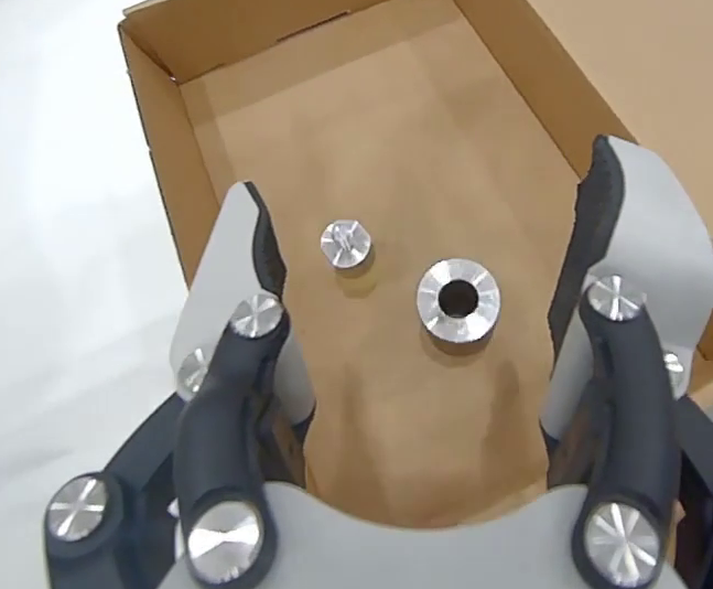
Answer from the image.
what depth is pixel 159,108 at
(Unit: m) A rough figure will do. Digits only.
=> 0.31
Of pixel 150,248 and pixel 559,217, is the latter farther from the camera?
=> No
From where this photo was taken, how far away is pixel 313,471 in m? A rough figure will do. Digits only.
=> 0.28
